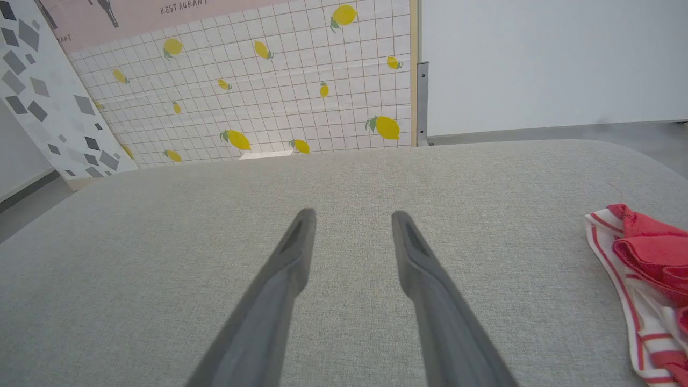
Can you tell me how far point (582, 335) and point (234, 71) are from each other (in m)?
1.048

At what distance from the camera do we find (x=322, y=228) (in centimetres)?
30.8

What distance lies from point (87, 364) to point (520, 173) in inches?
20.01

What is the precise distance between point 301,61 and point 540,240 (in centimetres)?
83.9

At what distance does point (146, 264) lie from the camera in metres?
0.304

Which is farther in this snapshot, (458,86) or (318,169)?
(458,86)

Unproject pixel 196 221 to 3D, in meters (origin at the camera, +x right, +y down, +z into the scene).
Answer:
(-0.200, 0.039, 0.356)

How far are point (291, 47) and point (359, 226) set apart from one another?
759mm

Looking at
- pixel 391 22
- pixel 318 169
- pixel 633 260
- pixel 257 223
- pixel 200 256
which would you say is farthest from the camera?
pixel 391 22

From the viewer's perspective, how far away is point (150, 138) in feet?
3.679

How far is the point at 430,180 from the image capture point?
1.180 feet

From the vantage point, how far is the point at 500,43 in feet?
2.986

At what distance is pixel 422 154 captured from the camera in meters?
0.436

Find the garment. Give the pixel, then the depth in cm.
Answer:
(645,258), 18.0 cm

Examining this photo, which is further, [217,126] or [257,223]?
[217,126]

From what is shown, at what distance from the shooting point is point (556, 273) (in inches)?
8.78

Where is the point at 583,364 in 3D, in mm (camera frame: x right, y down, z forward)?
(159, 115, 171)

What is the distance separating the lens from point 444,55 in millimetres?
956
